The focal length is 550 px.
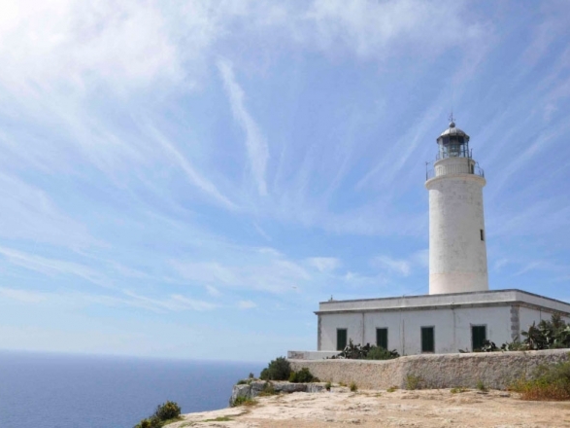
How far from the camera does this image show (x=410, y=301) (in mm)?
24993

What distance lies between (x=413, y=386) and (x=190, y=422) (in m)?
7.19

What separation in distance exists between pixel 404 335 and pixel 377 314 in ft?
5.69

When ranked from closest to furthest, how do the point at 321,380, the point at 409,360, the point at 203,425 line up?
1. the point at 203,425
2. the point at 409,360
3. the point at 321,380

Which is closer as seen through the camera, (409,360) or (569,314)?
(409,360)

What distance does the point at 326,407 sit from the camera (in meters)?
12.5

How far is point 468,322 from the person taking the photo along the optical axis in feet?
75.3

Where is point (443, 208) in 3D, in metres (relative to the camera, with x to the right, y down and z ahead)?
(7.79, -0.26, 27.22)

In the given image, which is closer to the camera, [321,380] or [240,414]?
[240,414]

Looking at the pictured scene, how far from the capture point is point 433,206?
27783 mm

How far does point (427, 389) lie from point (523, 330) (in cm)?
898

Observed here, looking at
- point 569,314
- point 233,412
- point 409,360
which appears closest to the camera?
point 233,412

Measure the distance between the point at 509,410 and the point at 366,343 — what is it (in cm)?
1580

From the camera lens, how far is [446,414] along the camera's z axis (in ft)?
34.3

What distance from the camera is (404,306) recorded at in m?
25.0

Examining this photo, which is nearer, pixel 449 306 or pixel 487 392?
pixel 487 392

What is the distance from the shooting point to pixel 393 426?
373 inches

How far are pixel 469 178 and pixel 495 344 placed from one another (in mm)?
8863

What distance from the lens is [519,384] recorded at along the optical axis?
13157 mm

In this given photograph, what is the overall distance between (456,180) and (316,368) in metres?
12.1

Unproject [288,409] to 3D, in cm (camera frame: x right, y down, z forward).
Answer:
(9, 434, 1231)

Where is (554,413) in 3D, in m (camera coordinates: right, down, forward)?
(4.72, 3.49, 9.68)

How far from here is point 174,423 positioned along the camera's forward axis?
1111 cm
